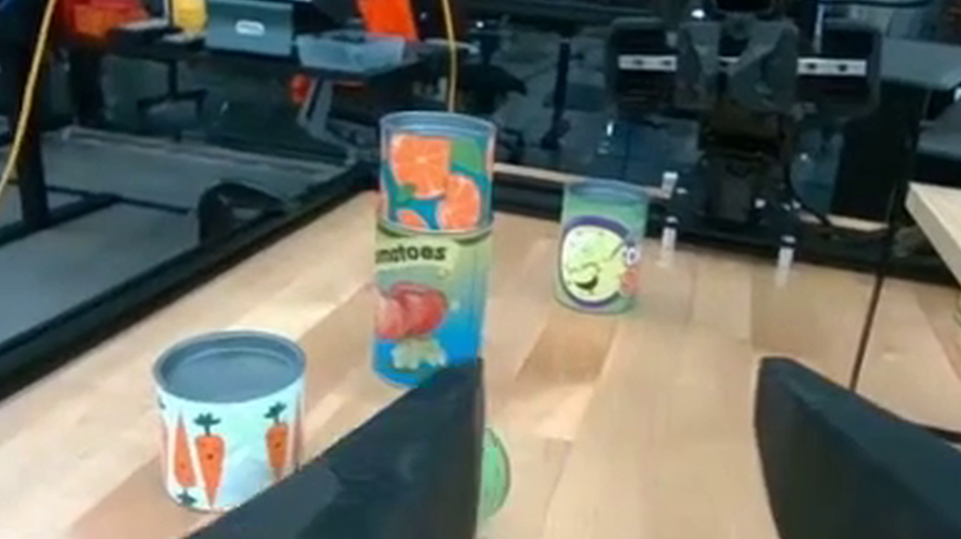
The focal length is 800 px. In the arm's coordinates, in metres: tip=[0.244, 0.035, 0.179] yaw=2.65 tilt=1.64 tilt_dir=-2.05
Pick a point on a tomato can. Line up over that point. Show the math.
Tomato can: pixel (433, 265)
Where the gripper would land: below the picture
Error right in the picture ~ -0.063 m
Error up in the picture ~ 0.325 m
Picture right, in the arm's axes = (cos(yaw), sin(yaw)) = (cos(2.65), sin(2.65)) = (-0.882, 0.472)
Picture up, in the arm's axes = (-sin(yaw), cos(yaw)) = (-0.472, -0.882)
Move = error right * picture right + error up * picture up = -0.063 * (-0.882, 0.472) + 0.325 * (-0.472, -0.882) = (-0.098, -0.316) m
Goal = tip + move = (0.244, 0.035) + (-0.098, -0.316) = (0.146, -0.281) m
Length of the move = sqrt((-0.098)**2 + (-0.316)**2) = 0.331 m
Lined up before moving (within 0.02 m)? 0.331 >= 0.02, so no
